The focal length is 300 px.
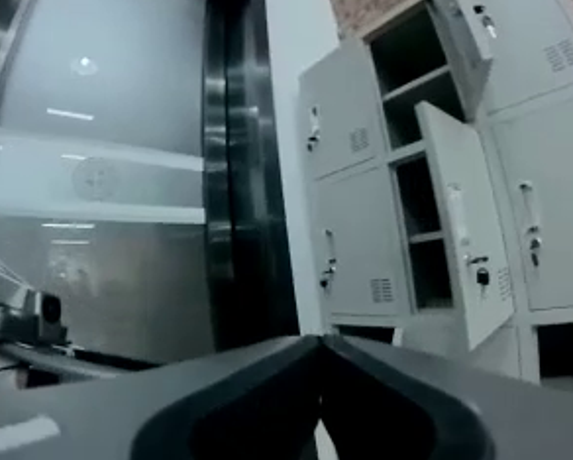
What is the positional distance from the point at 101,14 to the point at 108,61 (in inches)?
8.54

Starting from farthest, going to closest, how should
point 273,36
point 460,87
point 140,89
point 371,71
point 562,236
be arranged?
1. point 273,36
2. point 140,89
3. point 371,71
4. point 460,87
5. point 562,236

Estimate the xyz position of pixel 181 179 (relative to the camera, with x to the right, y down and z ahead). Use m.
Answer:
(-0.354, -0.161, 0.970)

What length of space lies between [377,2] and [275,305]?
1.479 meters

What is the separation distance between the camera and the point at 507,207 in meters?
0.540

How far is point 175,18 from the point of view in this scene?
1015 mm

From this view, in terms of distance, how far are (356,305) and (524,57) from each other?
788mm

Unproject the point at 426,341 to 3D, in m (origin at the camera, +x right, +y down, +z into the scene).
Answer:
(0.345, 0.289, 0.690)

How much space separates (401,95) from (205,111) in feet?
2.313

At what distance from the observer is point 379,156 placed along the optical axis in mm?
789

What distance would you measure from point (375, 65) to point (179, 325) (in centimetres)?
101.7

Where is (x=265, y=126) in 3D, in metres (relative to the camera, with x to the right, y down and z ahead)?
(-0.073, -0.339, 0.946)

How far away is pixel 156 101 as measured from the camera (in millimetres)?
942

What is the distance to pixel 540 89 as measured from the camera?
1.494 feet

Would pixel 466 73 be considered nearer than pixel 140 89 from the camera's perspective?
Yes

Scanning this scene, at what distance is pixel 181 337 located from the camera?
2.947ft

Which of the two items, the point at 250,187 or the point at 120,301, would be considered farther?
the point at 250,187

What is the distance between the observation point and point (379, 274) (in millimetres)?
798

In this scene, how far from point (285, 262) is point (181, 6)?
1.138 m

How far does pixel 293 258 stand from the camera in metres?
0.940

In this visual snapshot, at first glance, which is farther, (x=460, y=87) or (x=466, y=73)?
(x=460, y=87)

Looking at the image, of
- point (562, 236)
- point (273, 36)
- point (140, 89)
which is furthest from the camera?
point (273, 36)

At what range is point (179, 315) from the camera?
908mm
